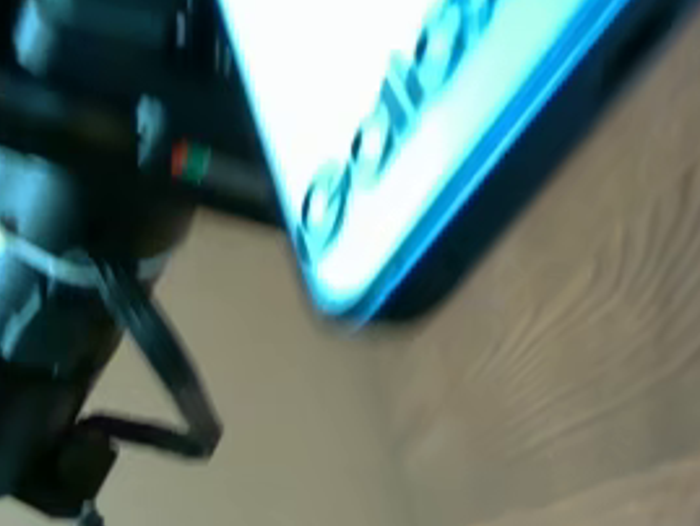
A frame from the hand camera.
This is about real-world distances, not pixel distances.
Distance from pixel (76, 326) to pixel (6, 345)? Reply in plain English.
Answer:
A string stretched from pixel (6, 345) to pixel (76, 326) would measure 15 millimeters.
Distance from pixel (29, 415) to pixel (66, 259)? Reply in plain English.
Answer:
A string stretched from pixel (66, 259) to pixel (29, 415) would measure 49 millimeters.
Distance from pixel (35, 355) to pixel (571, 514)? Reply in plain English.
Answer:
A string stretched from pixel (571, 514) to pixel (35, 355) would measure 469 millimeters.
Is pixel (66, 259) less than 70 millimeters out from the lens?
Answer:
No.
